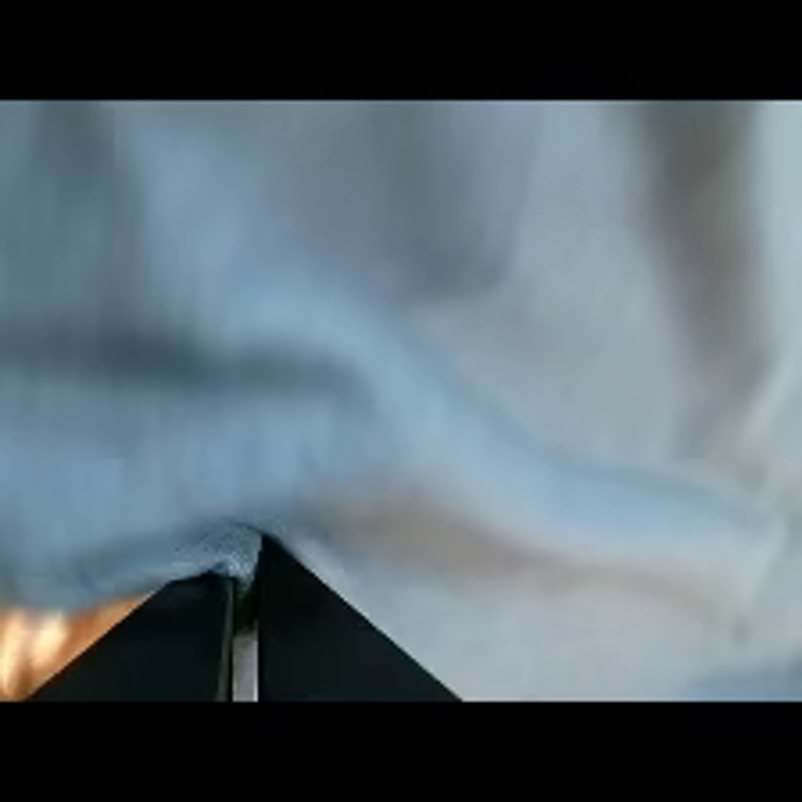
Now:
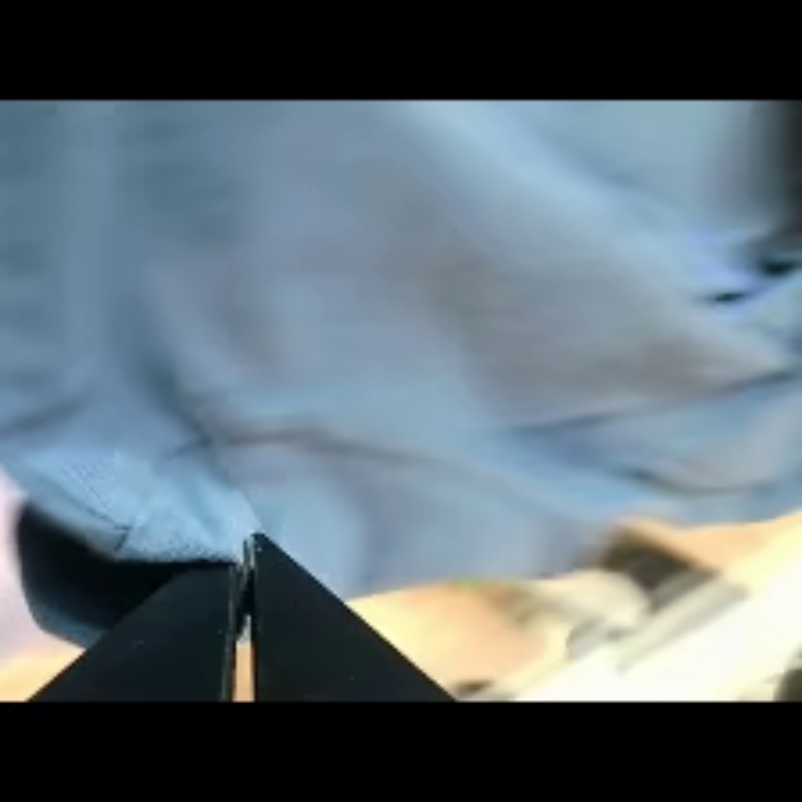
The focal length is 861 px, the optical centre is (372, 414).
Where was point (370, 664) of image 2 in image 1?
on the gripper
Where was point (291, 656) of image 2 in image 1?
on the gripper
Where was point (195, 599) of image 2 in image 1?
on the gripper
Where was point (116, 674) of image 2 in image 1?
on the gripper
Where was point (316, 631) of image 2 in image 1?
on the gripper
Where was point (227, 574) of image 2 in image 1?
on the gripper
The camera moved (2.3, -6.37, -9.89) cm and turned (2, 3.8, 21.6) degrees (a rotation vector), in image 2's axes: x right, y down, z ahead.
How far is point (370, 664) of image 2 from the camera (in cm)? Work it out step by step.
In image 1: it moves with the camera, so can't triangulate
Depth by eye ~ 10.8 cm
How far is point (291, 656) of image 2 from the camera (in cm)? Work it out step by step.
In image 1: it moves with the camera, so can't triangulate
Depth by eye ~ 11.0 cm
